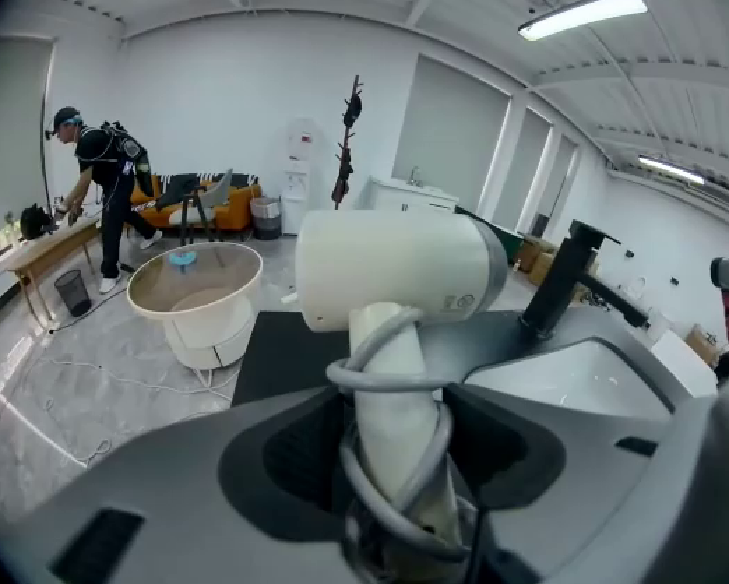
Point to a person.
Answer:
(111, 196)

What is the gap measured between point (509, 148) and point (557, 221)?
193.3 centimetres

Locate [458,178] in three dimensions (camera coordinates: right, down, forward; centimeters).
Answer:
(131.7, -163.8, 258.4)

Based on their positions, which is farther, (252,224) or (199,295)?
(252,224)

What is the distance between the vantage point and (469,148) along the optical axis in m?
2.354

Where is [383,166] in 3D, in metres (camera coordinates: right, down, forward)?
(0.207, -1.556, 2.369)

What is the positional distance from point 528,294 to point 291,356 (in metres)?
2.774

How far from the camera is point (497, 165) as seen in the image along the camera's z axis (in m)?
2.426

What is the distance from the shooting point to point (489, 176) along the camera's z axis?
102.13 inches

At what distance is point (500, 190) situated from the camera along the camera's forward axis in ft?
8.559

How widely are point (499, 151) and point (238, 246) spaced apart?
3455 millimetres

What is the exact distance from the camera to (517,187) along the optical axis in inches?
107.36

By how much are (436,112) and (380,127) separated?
79.0cm

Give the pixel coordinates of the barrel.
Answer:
[390,268]

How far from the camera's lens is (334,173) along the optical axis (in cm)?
233.9

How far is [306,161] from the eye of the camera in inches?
78.71

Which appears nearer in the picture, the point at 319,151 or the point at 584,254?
the point at 584,254

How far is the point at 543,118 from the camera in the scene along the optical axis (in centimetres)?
200.0

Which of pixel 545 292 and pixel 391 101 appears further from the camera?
pixel 391 101
